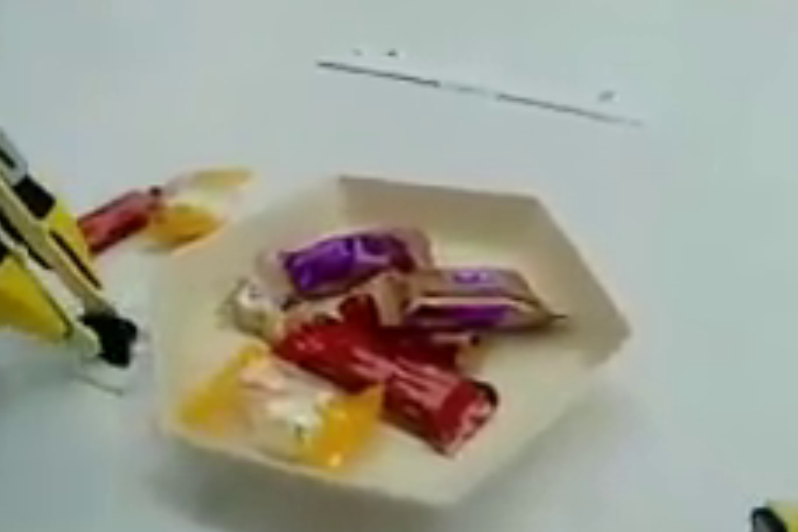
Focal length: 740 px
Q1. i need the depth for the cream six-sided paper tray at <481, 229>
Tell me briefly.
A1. 15.2 in, roughly.

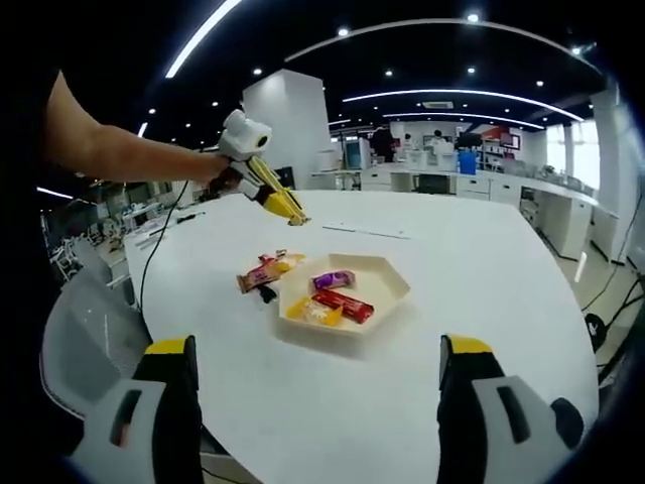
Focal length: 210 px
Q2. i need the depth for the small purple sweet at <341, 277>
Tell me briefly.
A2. 14.5 in, roughly.

